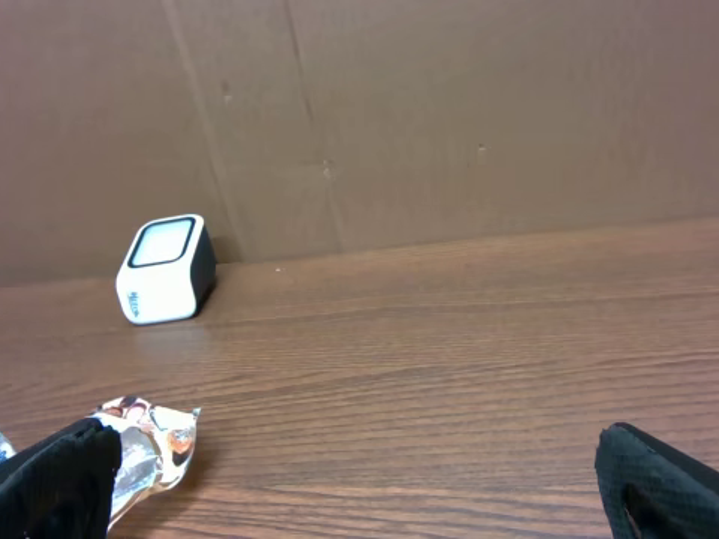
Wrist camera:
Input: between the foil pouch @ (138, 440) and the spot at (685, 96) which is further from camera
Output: the spot at (685, 96)
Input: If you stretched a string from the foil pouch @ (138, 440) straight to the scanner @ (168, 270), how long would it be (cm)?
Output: 23.9 cm
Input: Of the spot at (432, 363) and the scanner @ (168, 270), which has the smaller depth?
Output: the spot at (432, 363)
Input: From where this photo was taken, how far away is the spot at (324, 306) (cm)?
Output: 52.9 cm
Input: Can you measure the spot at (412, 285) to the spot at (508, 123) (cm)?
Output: 21.2 cm
